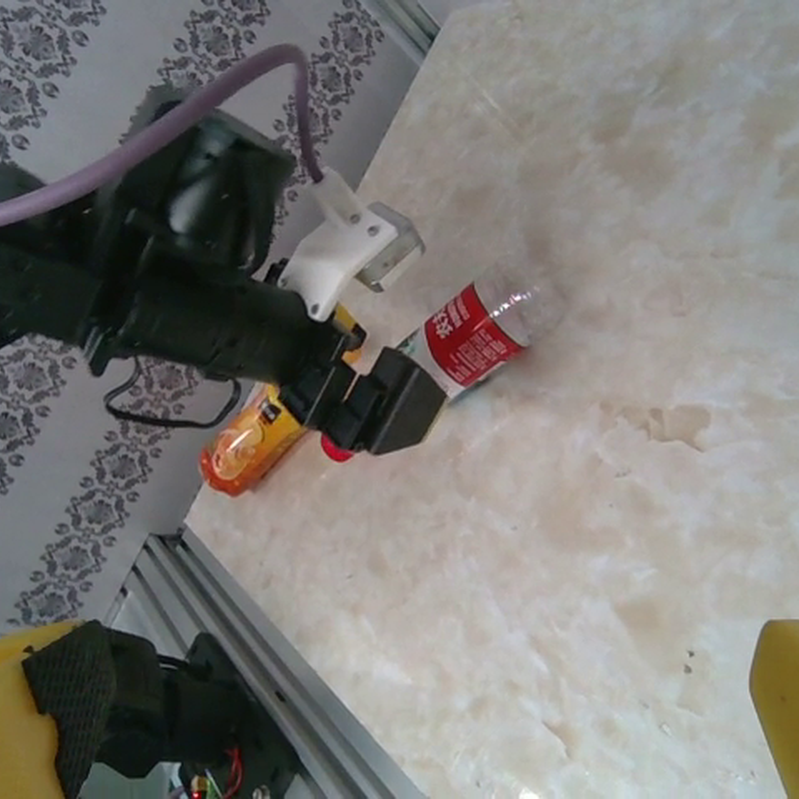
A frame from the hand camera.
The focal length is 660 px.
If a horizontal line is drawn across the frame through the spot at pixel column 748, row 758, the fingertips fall above it.
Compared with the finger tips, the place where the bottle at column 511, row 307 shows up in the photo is higher.
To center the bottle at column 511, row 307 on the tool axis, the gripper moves 2.4 inches right and 2.6 inches down.
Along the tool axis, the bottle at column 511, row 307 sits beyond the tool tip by 15.1 inches.
